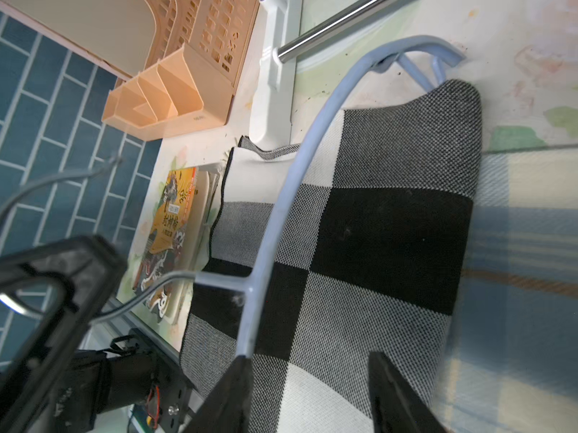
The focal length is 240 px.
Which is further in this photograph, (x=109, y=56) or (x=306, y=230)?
(x=109, y=56)

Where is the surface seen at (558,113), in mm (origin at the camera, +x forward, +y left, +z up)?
(166, -195, 70)

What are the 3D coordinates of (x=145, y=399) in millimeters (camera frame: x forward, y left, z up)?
(352, 203, -244)

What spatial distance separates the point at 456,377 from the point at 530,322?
0.058m

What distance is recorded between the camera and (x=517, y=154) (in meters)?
0.175

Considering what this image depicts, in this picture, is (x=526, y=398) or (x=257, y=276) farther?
(x=526, y=398)

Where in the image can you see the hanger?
(276, 224)

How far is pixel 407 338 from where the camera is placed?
0.532 feet

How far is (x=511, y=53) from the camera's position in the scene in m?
0.195

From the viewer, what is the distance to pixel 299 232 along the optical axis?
0.814ft

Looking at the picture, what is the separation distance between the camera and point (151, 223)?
52.0 cm

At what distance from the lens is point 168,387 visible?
13.18 inches

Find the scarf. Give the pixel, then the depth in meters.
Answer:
[385,232], 0.193 meters

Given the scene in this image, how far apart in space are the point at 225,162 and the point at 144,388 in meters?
0.326

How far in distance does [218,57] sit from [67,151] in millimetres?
377

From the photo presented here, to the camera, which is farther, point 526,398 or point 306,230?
point 306,230

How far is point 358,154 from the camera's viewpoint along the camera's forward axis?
0.749 feet

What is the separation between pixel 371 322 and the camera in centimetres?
18.2

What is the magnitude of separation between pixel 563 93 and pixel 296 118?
251 mm
